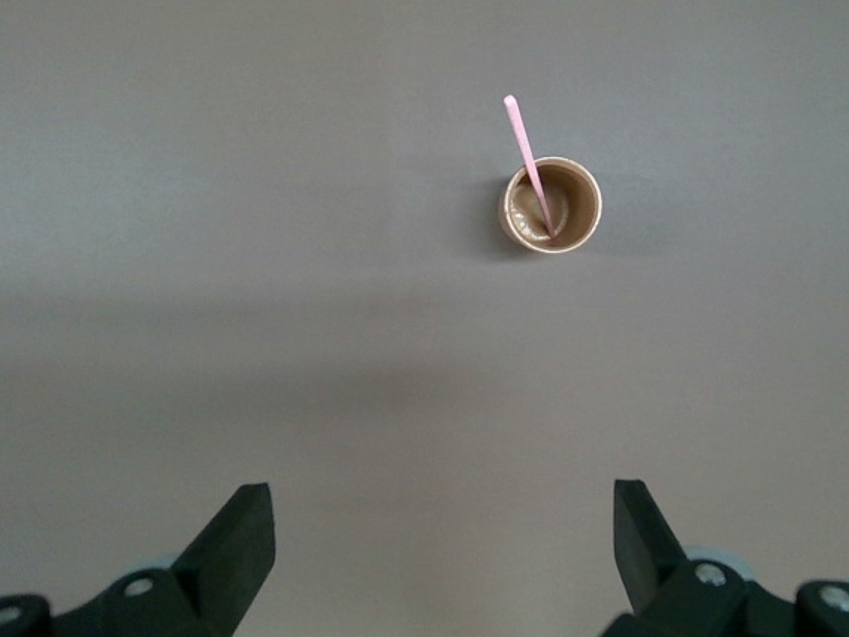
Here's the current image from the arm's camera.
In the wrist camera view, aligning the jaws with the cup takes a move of 10 cm to the right and 9 cm up.
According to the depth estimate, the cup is 53 cm from the camera.
